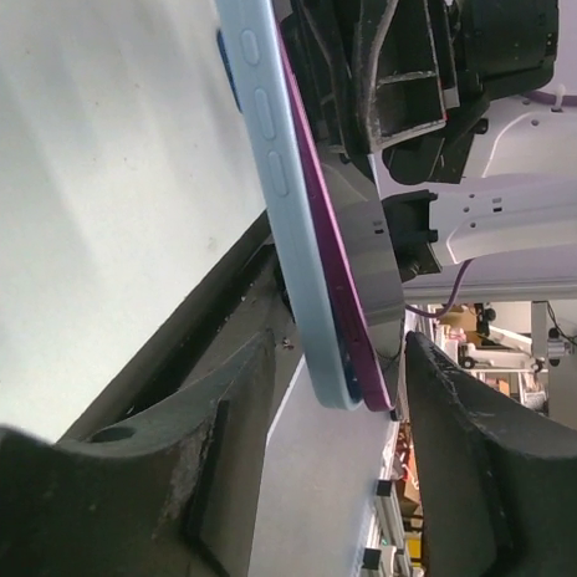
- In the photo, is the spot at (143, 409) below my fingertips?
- yes
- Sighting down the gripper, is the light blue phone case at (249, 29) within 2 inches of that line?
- no
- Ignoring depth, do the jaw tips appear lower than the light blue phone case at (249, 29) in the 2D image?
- yes
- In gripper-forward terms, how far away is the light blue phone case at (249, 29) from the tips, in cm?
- 4.3 centimetres
